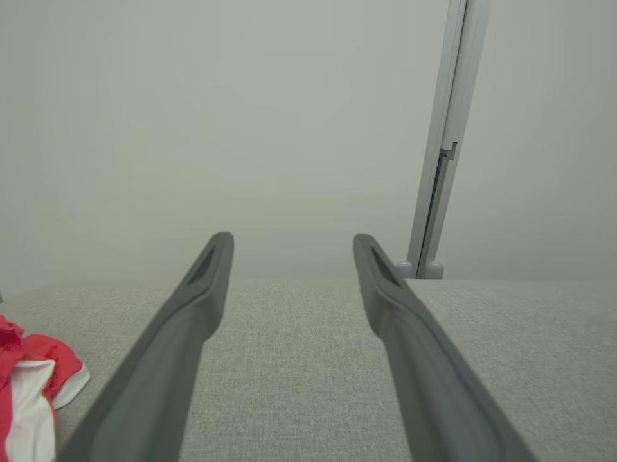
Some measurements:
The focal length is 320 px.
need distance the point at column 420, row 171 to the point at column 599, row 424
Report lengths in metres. 0.483
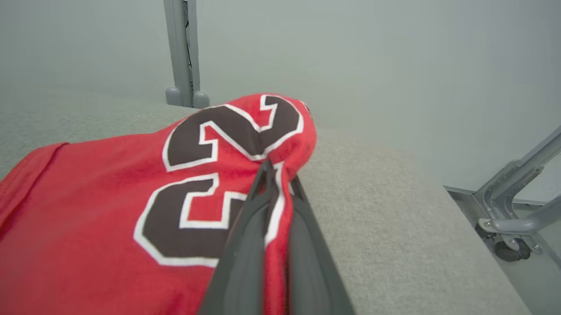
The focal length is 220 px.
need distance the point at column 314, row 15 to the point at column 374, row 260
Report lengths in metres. 0.449
